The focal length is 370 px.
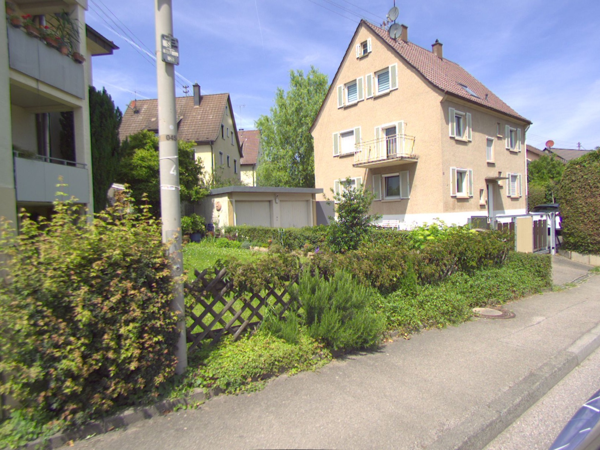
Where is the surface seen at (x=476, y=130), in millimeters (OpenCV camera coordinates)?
(9187, -4736, 19417)

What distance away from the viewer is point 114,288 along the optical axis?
7.00m

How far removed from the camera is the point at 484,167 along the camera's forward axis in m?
19.9

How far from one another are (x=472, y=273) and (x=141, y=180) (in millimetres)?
13410

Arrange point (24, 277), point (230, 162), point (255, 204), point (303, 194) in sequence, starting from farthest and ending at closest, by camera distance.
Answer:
point (230, 162)
point (303, 194)
point (255, 204)
point (24, 277)

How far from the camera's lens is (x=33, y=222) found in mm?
2612

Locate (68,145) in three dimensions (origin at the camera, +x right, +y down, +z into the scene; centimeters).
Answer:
(-777, -258, 1240)

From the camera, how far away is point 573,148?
5836 cm

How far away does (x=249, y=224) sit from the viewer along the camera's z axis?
1832cm

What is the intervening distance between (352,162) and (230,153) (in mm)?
19745

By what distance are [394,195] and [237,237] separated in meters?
8.81

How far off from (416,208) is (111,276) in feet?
47.0

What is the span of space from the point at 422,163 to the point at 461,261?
12.1 meters

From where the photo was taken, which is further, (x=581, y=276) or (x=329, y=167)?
(x=329, y=167)

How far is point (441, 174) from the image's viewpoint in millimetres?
17245

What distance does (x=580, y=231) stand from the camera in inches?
487

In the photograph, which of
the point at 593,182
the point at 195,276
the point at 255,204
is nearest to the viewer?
the point at 195,276

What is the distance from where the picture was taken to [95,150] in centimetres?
1221

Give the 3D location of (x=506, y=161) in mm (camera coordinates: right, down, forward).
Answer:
(11942, -3574, 21691)

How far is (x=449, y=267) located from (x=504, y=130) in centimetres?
1849

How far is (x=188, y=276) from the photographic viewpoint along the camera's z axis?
7831 mm

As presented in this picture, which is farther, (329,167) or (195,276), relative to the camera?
(329,167)

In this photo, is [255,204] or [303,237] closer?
[303,237]
